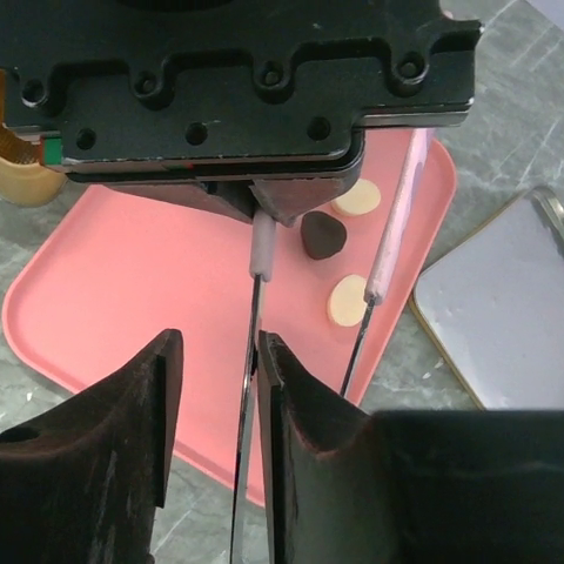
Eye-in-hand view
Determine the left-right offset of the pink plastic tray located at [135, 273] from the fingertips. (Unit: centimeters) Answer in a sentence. The side offset from the fingertips to the pink plastic tray located at [135, 273] works out to 5.9 centimeters to the left.
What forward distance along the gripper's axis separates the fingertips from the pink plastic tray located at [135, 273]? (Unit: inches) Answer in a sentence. The forward distance from the fingertips along the gripper's axis to the pink plastic tray located at [135, 273] is 5.0 inches.
